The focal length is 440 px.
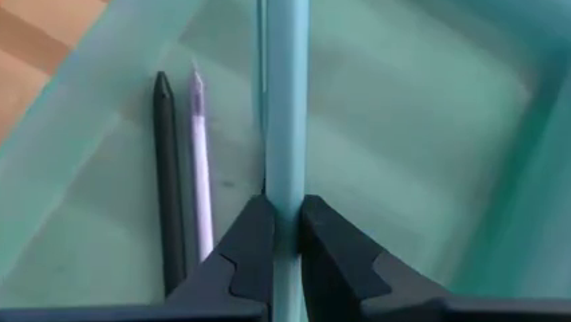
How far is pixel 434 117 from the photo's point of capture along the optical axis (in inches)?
9.04

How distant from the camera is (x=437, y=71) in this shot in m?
0.233

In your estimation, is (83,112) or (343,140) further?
(343,140)

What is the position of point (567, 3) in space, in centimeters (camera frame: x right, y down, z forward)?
(12.8, -7.2, 20.4)

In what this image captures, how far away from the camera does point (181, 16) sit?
0.207 meters

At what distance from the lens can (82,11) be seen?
19.7 cm

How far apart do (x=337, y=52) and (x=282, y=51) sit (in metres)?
0.134

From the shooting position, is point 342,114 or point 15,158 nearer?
point 15,158

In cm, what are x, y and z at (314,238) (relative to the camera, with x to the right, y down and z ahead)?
(0.5, 1.5, 8.4)

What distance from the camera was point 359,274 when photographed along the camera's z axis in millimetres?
70

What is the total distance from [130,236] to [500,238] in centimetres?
17.4

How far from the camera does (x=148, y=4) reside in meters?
0.204

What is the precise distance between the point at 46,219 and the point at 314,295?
15.2 centimetres

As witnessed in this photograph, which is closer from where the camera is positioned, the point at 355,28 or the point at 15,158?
the point at 15,158

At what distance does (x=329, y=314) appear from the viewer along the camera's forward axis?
0.075 meters

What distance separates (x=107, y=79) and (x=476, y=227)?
0.639 ft

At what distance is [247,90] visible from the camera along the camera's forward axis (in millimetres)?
210

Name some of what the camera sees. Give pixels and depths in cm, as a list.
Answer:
- black stick [169,173]: 19.2 cm
- teal pen [288,61]: 9.5 cm
- lilac stick [201,161]: 19.5 cm
